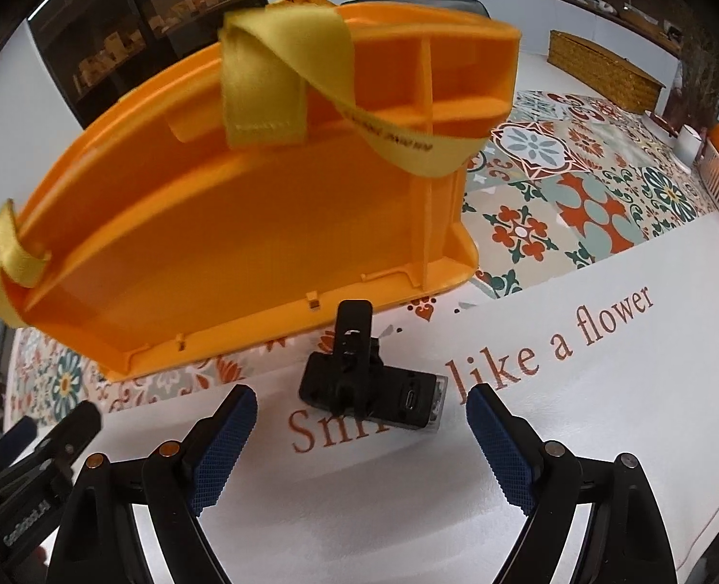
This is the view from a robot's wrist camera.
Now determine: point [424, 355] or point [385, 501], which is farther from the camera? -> point [424, 355]
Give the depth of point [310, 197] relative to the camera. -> 106 millimetres
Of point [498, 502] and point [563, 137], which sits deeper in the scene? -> point [563, 137]
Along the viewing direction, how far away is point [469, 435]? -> 133 millimetres
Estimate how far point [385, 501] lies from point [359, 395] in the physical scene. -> 66 millimetres
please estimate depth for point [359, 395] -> 114 millimetres
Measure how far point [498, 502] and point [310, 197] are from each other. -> 168 millimetres
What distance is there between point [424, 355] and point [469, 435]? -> 51 millimetres
